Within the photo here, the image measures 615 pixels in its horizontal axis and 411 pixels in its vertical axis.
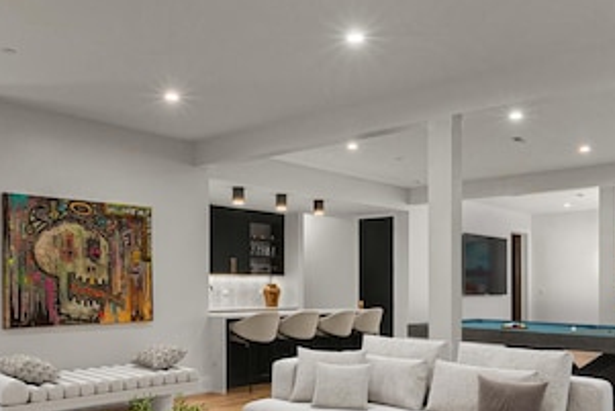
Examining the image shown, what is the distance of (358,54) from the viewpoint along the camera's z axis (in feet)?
15.0

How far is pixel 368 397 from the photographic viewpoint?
421 centimetres

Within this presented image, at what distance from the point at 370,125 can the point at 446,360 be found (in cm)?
225

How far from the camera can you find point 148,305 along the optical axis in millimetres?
6551

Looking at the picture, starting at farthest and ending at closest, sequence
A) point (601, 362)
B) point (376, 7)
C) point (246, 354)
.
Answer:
point (246, 354) → point (601, 362) → point (376, 7)

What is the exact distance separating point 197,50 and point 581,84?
2.58 m

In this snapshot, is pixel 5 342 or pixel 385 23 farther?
pixel 5 342

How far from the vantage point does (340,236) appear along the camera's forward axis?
1103 cm

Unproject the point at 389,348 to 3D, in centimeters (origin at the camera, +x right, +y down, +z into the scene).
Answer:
(58, 101, 444)

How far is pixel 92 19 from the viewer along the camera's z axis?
4093 millimetres

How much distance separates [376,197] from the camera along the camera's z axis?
959 centimetres

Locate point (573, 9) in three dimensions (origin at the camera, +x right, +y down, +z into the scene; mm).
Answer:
(1514, -1093, 3802)

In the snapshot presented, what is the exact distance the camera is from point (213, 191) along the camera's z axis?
28.1ft

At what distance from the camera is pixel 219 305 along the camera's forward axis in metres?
9.61

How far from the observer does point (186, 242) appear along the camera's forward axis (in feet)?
23.0

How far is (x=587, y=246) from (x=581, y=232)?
31cm

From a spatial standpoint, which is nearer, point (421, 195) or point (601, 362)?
point (601, 362)

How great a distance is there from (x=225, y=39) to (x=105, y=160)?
2.59 m

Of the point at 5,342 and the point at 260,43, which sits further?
the point at 5,342

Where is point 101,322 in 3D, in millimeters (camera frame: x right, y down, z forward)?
(-1969, 1132, 6185)

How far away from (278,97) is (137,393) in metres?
2.83

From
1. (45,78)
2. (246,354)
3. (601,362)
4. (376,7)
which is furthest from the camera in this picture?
(246,354)

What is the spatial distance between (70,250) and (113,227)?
1.57 feet
